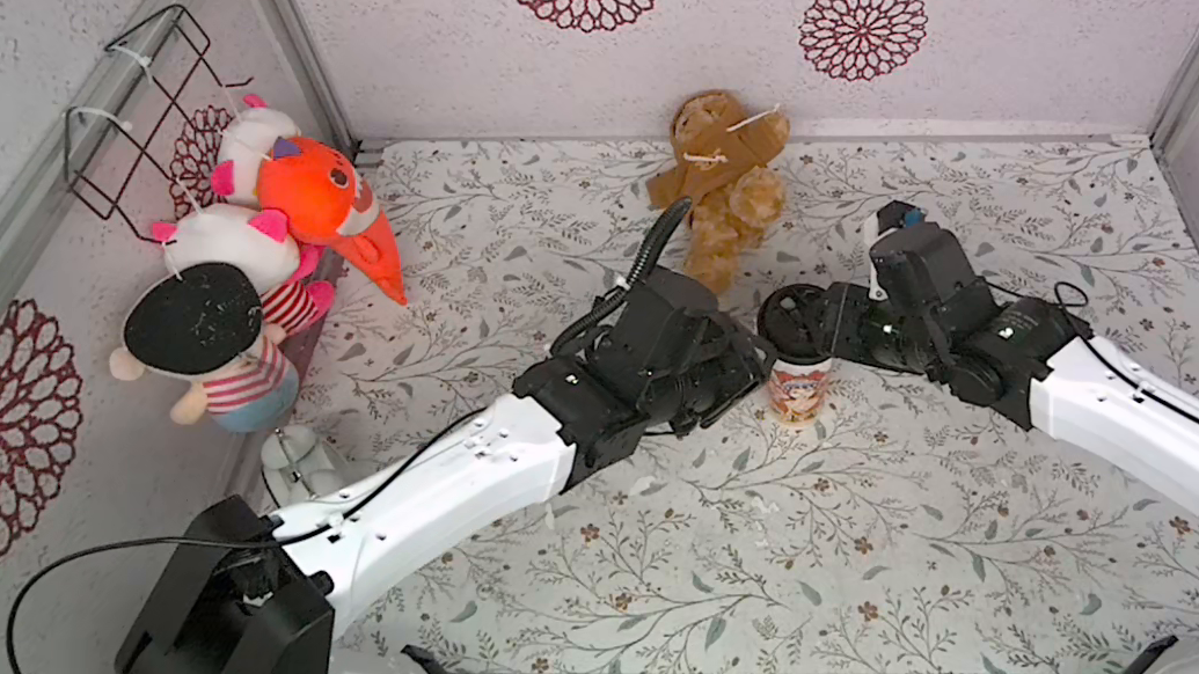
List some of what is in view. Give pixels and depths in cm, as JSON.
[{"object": "black-haired doll plush", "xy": [206, 323], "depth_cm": 78.0}, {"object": "pink white pig plush", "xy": [233, 229], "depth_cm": 85.8}, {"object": "black wire basket", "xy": [126, 168], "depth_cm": 76.6}]
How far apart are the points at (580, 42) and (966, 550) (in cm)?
77.5
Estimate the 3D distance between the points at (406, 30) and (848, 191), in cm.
62.9
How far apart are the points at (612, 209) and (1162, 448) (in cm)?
78.9
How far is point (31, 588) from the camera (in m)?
0.417
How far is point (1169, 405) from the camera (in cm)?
51.9
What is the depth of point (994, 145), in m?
1.242
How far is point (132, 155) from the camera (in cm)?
77.4
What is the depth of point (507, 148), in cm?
123.9
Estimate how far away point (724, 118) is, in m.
1.130
